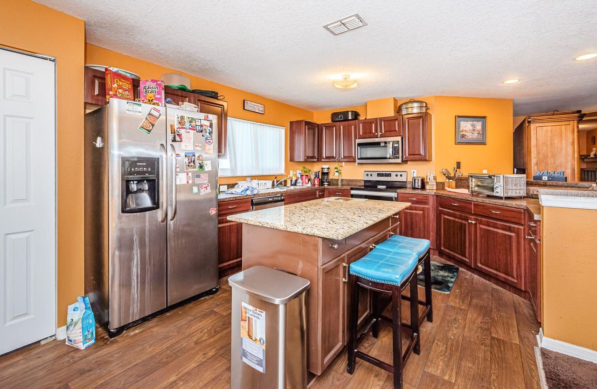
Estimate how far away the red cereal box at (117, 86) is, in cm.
224.4
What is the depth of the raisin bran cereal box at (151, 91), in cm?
236.9
